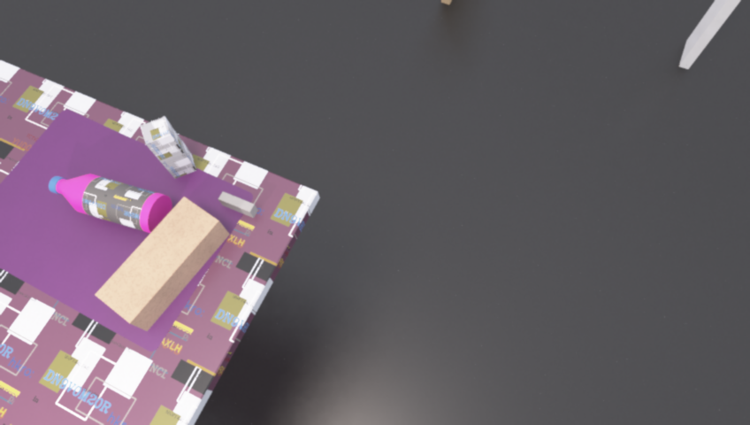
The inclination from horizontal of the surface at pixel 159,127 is 0°.
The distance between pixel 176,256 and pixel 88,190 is 8.0 inches.
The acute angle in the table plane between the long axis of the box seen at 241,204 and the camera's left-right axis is 24°.
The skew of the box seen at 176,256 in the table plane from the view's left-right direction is 55°.
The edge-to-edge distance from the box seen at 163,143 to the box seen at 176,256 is 3.1 inches.
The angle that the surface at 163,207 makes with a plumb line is 0°.
